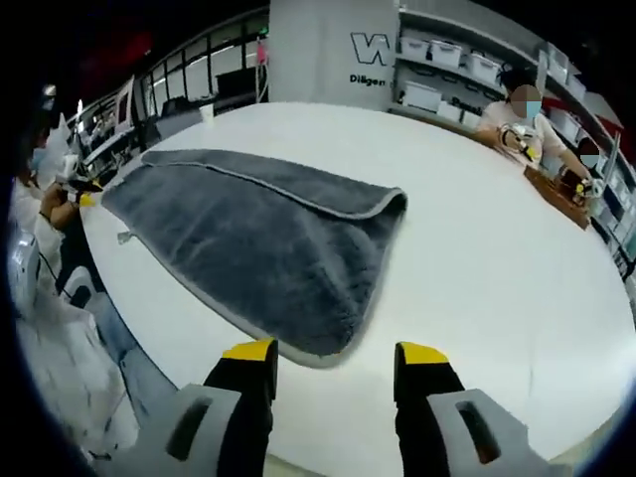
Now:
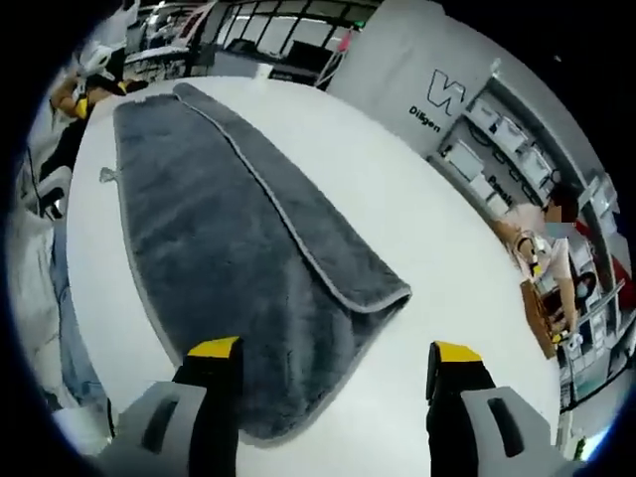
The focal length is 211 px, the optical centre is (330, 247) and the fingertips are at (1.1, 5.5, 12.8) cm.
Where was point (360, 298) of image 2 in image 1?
[362, 209]
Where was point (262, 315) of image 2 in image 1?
[290, 253]
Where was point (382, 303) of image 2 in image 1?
[380, 204]
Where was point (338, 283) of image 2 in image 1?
[340, 208]
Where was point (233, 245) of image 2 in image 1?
[249, 222]
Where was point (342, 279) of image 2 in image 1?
[341, 205]
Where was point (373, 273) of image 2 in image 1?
[365, 192]
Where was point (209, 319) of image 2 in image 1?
[249, 273]
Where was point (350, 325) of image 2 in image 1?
[365, 234]
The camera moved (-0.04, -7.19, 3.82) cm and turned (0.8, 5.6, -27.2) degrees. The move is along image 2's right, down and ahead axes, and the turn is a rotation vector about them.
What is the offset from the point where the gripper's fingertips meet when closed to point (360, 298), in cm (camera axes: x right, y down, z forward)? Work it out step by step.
Same point in image 1: (362, 209)
Lens distortion: small
Corrected for the turn = (362, 209) rotated by (-0.8, -5.6, 27.2) degrees = (355, 226)
Parallax in y = 226 - 298 = -72 px
Pixels from centre = 226 - 247 = -21 px
Depth = (focal length * move down - pixels from centre * move ahead) / parallax = (211 * (-7.19) - (-21) * 3.82) / (-72) = (-1517.09 - (-80.22)) / (-72) = -1436.87 / (-72) = 20.0 cm
Right of the camera ≈ 2.9 cm
Down from the camera ≈ 5.0 cm
Offset = (right, down, depth) - fingertips = (2.9, 5.0, 20.0) - (1.1, 5.5, 12.8) = (1.8, -0.5, 7.2) cm
If I closed now, would that point be between the fingertips? no
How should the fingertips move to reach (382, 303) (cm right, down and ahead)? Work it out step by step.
Same point in image 1: (380, 204)
Lens distortion: small
Corrected for the turn = (380, 204) rotated by (-0.8, -5.6, 27.2) degrees = (372, 230)
Parallax in y = 230 - 303 = -73 px
Pixels from centre = 230 - 247 = -17 px
Depth = (focal length * move down - pixels from centre * move ahead) / parallax = (211 * (-7.19) - (-17) * 3.82) / (-73) = (-1517.09 - (-64.94)) / (-73) = -1452.15 / (-73) = 19.9 cm
Right of the camera ≈ 5.1 cm
Down from the camera ≈ 5.6 cm
Offset = (right, down, depth) - fingertips = (5.1, 5.6, 19.9) - (1.1, 5.5, 12.8) = (4.0, 0.1, 7.1) cm
If I closed now, would that point be between the fingertips? no
